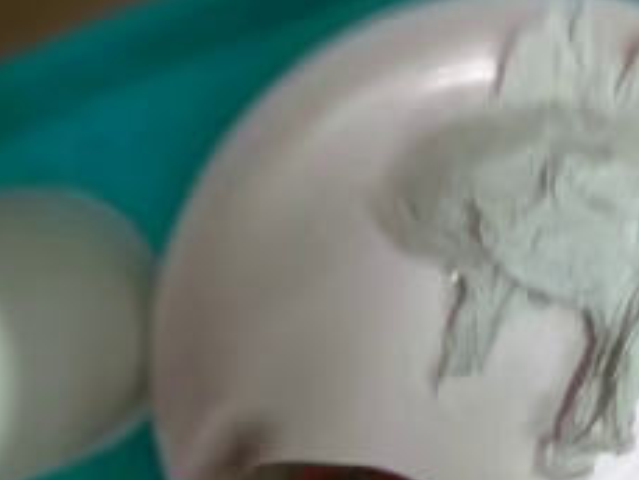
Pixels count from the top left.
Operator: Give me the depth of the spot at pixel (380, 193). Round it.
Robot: Estimated at 23 centimetres.
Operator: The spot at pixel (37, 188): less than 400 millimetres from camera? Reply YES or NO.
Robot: YES
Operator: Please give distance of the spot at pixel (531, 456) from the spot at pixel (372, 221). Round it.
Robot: 8 centimetres or so.
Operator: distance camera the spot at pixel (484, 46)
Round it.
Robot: Depth: 22 centimetres.
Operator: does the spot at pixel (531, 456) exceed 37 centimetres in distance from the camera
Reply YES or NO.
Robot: NO
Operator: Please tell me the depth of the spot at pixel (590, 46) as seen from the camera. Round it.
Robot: About 22 centimetres.
